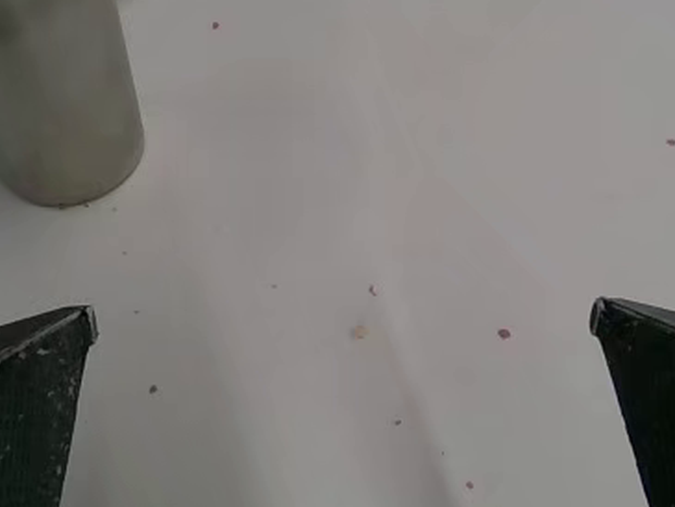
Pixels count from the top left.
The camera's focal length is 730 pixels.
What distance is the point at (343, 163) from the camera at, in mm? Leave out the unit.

250

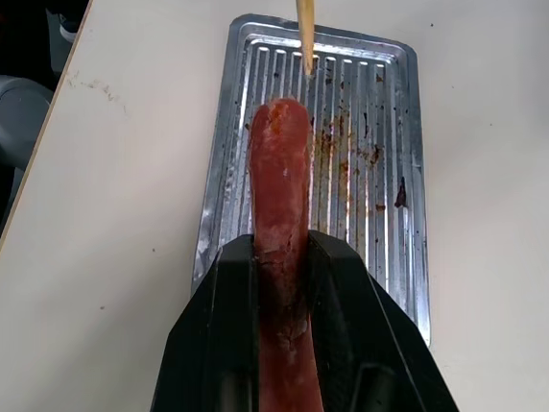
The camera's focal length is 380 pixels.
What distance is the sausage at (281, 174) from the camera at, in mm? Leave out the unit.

91

